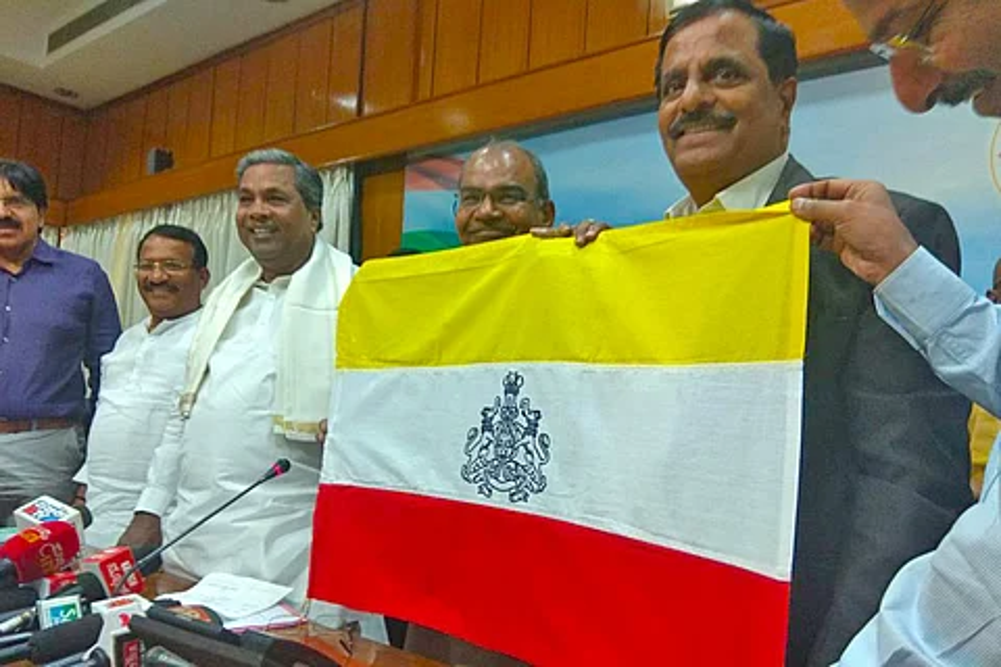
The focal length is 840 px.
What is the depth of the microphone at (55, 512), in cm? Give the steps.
Opposite edges: (13, 511), (86, 525)
True span parallel to the image plane ~ 15.0 cm
Span in pixels = sqrt((86 - 13)**2 + (525 - 511)**2) = 74 px
Depth = focal length * true span / span in pixels = 840 * 15.0 / 74 = 170.3 cm
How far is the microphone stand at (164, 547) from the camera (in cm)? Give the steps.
Opposite edges: (113, 587), (290, 460)
True span parallel to the image plane ~ 41.1 cm
Span in pixels = sqrt((290 - 113)**2 + (587 - 460)**2) = 218 px
Depth = focal length * true span / span in pixels = 840 * 41.1 / 218 = 158.4 cm
